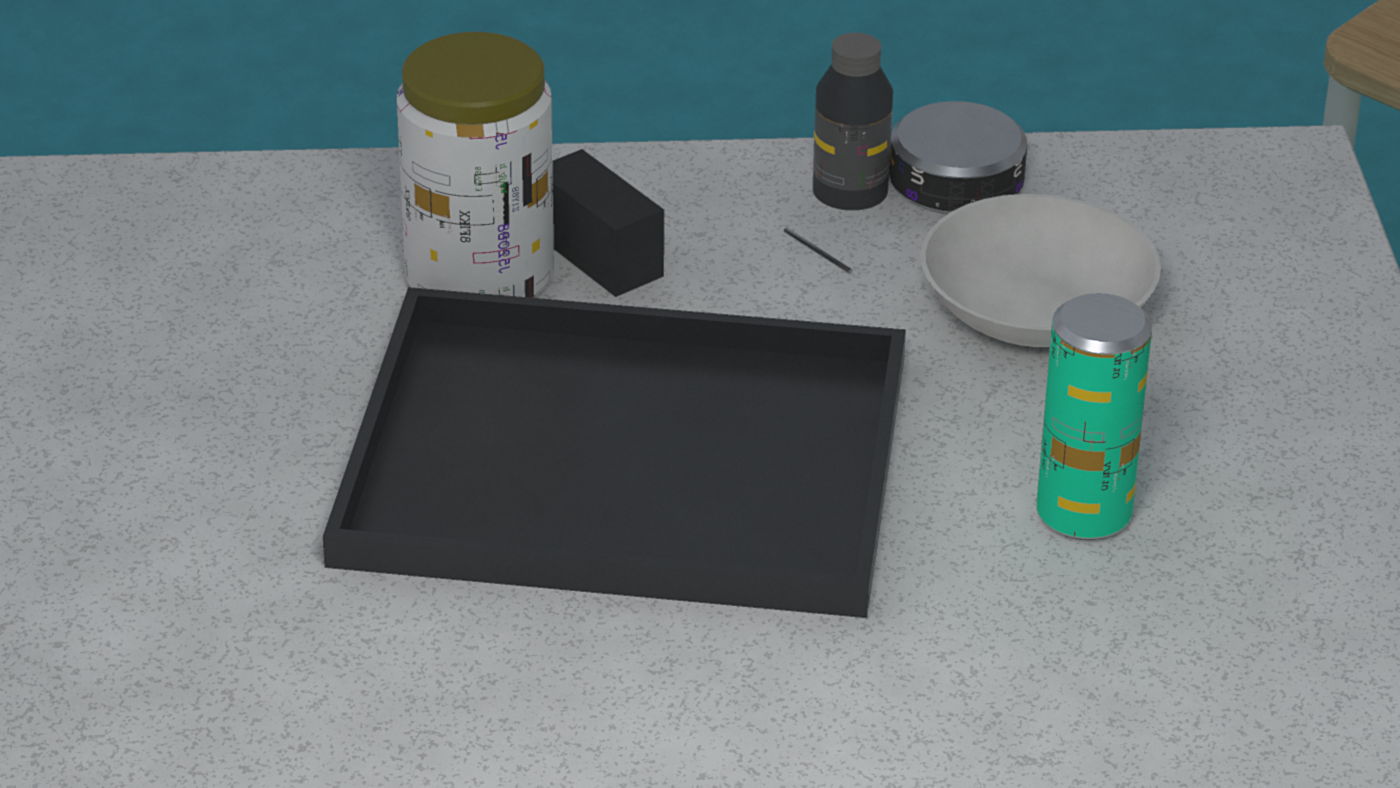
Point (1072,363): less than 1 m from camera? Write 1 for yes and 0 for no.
0

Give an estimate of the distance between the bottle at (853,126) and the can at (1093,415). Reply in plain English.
The distance is about 0.35 m.

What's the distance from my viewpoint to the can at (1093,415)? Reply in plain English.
The can at (1093,415) sits about 1.90 m away.

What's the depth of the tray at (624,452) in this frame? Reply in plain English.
Depth: 2.01 m.

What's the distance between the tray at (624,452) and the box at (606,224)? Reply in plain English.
Best guess: 0.17 m.

